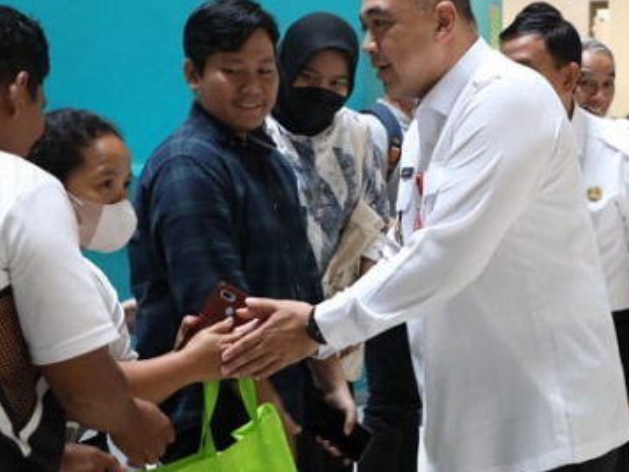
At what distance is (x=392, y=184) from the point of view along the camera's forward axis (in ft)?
12.8

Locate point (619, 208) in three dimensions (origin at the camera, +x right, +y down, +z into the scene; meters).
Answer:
(0.78, -0.07, 2.83)

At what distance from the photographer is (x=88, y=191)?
98.8 inches

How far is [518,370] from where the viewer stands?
6.11ft

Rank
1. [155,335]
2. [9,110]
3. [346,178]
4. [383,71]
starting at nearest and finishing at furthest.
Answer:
[9,110] → [383,71] → [155,335] → [346,178]

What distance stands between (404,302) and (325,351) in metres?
0.28

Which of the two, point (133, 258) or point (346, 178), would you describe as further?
point (346, 178)

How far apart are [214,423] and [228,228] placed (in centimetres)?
41

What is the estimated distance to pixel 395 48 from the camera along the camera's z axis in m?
1.93

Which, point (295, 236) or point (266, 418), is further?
point (295, 236)

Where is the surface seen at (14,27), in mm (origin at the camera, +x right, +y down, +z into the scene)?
(-424, -298, 1671)

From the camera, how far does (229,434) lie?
7.66ft

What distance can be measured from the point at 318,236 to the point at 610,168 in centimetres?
84

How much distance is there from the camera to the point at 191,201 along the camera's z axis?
226cm

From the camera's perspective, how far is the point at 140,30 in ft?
17.6

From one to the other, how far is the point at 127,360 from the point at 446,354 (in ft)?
2.03

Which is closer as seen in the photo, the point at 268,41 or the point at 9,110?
the point at 9,110

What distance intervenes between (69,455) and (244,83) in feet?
2.89

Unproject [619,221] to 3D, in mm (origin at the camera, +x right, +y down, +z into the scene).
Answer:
(782, -38, 2837)

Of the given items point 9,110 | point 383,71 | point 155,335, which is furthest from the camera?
point 155,335

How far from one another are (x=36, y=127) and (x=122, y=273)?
12.4 ft

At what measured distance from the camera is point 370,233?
3340mm

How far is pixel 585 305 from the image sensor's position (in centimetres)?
189
